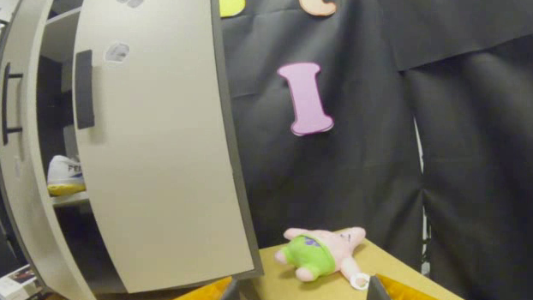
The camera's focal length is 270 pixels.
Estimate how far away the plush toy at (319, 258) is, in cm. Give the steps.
Real size ≈ 20.2 cm
Edges: (276, 259), (353, 258)
Apparent size = √((353 − 276)² + (259 − 258)²) = 77 px
Distance = focal length × real size / apparent size = 270 × 20.2 / 77 = 70.8 cm
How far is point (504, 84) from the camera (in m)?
0.601
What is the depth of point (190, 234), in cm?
44.2
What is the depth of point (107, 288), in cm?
40.1
